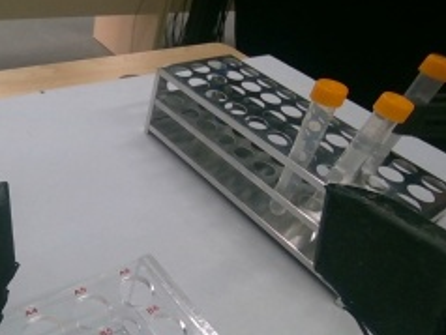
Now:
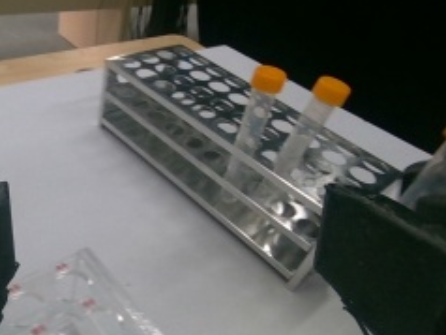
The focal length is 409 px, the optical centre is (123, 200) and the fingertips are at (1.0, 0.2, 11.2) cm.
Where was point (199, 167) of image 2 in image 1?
[248, 176]
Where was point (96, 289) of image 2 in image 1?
[159, 295]
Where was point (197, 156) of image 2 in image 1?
[247, 166]
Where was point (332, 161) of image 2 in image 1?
[389, 178]
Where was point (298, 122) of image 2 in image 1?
[355, 138]
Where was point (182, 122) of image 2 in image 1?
[233, 132]
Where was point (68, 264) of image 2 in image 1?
[130, 270]
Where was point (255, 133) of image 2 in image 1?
[310, 147]
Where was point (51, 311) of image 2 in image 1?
[115, 315]
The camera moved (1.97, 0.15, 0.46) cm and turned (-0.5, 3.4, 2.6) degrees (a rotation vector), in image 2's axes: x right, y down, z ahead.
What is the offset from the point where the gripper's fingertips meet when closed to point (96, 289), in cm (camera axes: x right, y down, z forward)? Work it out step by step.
In image 1: (159, 295)
Lens distortion: small
Without the rotation = (159, 295) rotated by (0.5, -3.4, -2.6) degrees = (139, 290)
Shift in x = 139 - 96 = 43 px
Pixels from centre = 139 - 123 = 16 px
Depth = (focal length × move right - pixels from centre × move ahead) / shift = (409 × 1.97 - 16 × 0.46) / 43 = (805.73 - 7.36) / 43 = 798.37 / 43 = 18.6 cm
Right of the camera = (x - centre x) × depth / focal length = (96 - 123) × 18.6 / 409 = -1.2 cm
Down from the camera = (y - centre y) × depth / focal length = (289 - 200) × 18.6 / 409 = 4.0 cm
Offset = (right, down, depth) - fingertips = (-1.2, 4.0, 18.6) - (1.0, 0.2, 11.2) = (-2.2, 3.8, 7.4) cm
Would closing now pinch that exact spot? no
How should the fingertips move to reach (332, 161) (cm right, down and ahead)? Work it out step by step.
In image 1: (389, 178)
Lens distortion: small
Without the rotation = (389, 178) rotated by (0.5, -3.4, -2.6) degrees = (355, 164)
Shift in x = 355 - 332 = 23 px
Pixels from centre = 355 - 123 = 232 px
Depth = (focal length × move right - pixels from centre × move ahead) / shift = (409 × 1.97 - 232 × 0.46) / 23 = (805.73 - 106.72) / 23 = 699.01 / 23 = 30.4 cm
Right of the camera ≈ 15.7 cm
Down from the camera ≈ -2.9 cm
Offset = (right, down, depth) - fingertips = (15.7, -2.9, 30.4) - (1.0, 0.2, 11.2) = (14.7, -3.1, 19.2) cm
Would closing now pinch that exact spot? no
